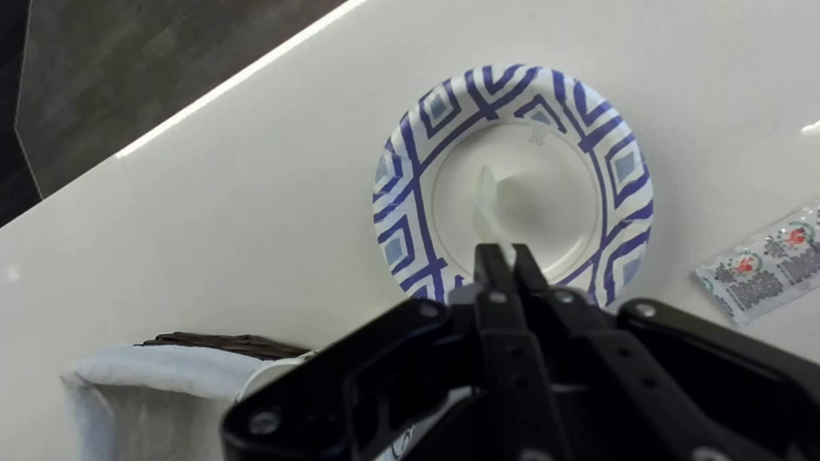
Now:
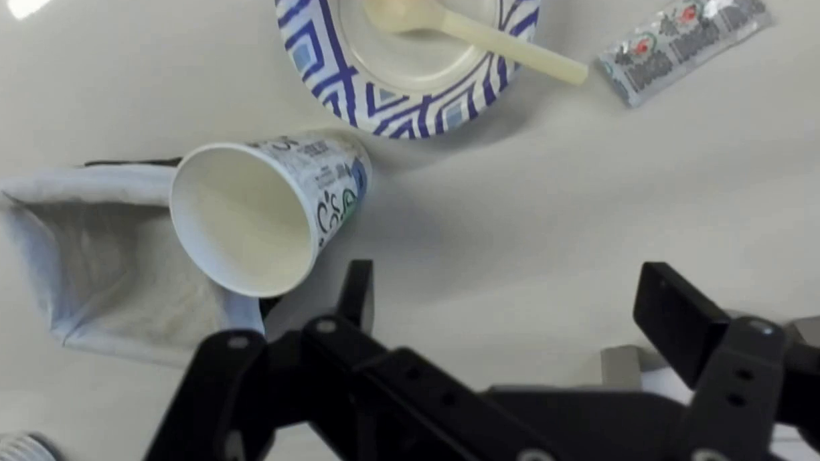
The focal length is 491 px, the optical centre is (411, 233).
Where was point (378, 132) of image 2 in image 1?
hidden
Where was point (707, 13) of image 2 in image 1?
[819, 238]
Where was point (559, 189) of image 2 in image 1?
hidden
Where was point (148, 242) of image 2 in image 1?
[204, 418]
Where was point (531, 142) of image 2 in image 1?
hidden
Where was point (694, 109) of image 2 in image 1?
[813, 333]
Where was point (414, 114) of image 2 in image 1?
hidden
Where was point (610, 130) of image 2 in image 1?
hidden
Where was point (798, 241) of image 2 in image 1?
out of view
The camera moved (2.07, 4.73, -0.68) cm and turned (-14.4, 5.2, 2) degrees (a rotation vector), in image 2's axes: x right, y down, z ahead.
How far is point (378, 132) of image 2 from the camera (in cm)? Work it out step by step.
Match in image 1: hidden, so can't triangulate
Depth by eye ~ 29.3 cm
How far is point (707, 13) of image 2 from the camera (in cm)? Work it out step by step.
Match in image 1: (819, 238)
Lens distortion: small
With the camera's turn undone = (819, 238) rotated by (14.4, -5.2, -2) degrees = (758, 103)
Shift in y = 103 - 13 = 90 px
Pixels from centre = 103 - 233 = -130 px
Depth = (focal length * move down - pixels from centre * move ahead) / shift = (491 * 4.73 - (-130) * (-0.68)) / 90 = (2322.43 - 88.4) / 90 = 2234.03 / 90 = 24.8 cm
